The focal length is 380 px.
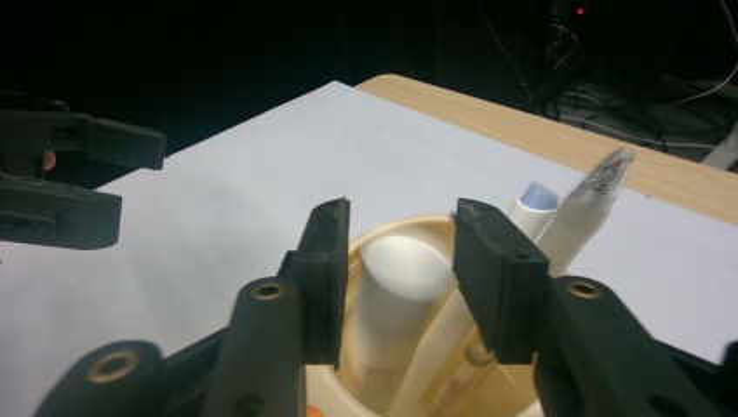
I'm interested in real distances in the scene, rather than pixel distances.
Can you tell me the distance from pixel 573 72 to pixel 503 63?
505 millimetres

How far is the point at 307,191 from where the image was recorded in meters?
0.344

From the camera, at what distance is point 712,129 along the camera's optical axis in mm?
1369

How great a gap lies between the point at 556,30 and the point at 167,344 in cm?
179.2

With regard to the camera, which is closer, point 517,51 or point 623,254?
point 623,254

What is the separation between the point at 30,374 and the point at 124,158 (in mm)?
149

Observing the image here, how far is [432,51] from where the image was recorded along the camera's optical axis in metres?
1.406

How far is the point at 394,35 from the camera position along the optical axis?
1.335 metres

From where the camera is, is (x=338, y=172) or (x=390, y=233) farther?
(x=338, y=172)

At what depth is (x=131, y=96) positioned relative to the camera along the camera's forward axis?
923 mm

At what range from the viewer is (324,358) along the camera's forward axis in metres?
0.073

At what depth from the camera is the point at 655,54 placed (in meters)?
1.259

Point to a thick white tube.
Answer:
(392,301)

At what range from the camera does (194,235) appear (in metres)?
0.318

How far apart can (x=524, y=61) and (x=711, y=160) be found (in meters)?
0.670

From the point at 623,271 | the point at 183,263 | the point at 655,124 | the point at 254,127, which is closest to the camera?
the point at 623,271

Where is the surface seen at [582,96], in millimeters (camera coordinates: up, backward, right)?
(497, -1677, 954)

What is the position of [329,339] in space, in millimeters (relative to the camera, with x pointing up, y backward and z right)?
(-25, -70, -7)
